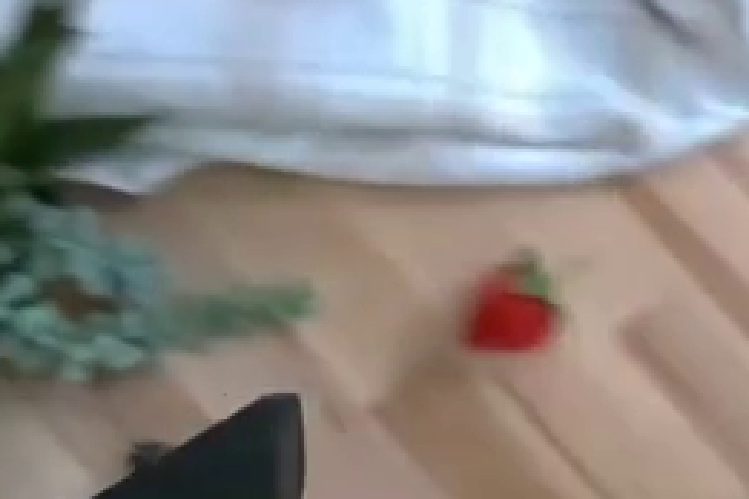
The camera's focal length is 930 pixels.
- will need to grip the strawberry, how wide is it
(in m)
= 0.030
